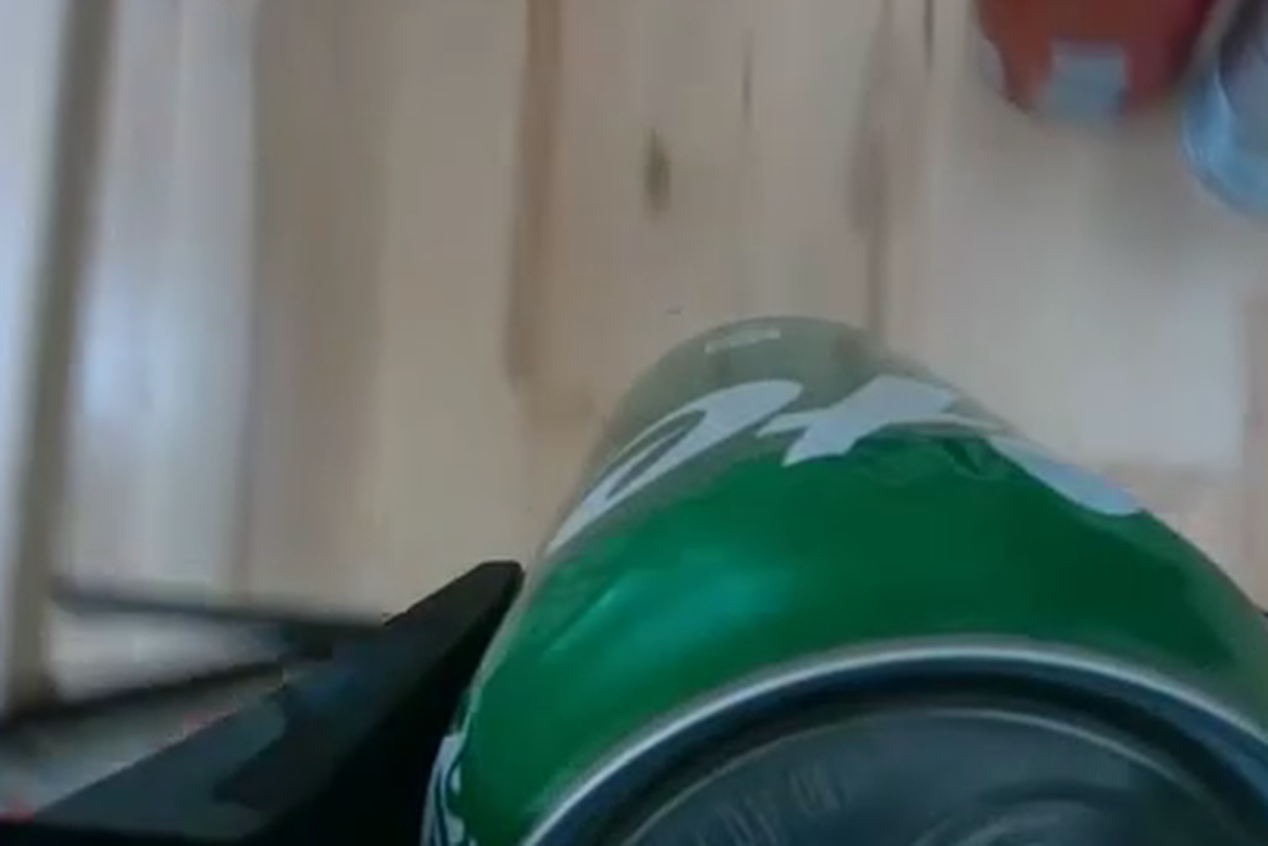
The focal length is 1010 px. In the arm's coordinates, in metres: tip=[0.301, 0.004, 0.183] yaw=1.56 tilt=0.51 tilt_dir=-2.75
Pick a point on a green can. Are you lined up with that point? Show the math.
Green can: pixel (887, 735)
Where the gripper would land: (832, 612)
Offset right in the picture ≈ 0.009 m
Offset up in the picture ≈ -0.005 m
Picture right, in the arm's axes = (cos(yaw), sin(yaw)) = (cos(1.56), sin(1.56)) = (0.011, 1.000)
Picture up, in the arm's axes = (-sin(yaw), cos(yaw)) = (-1.000, 0.011)
Move = offset right · picture right + offset up · picture up = 0.009 · (0.011, 1.000) + (-0.005) · (-1.000, 0.011) = (0.005, 0.009) m
Goal = tip + move = (0.301, 0.004) + (0.005, 0.009) = (0.306, 0.013) m
Length of the move = √(0.005² + 0.009²) = 0.010 m
Lined up (within 0.02 m)? 0.010 < 0.02, so yes
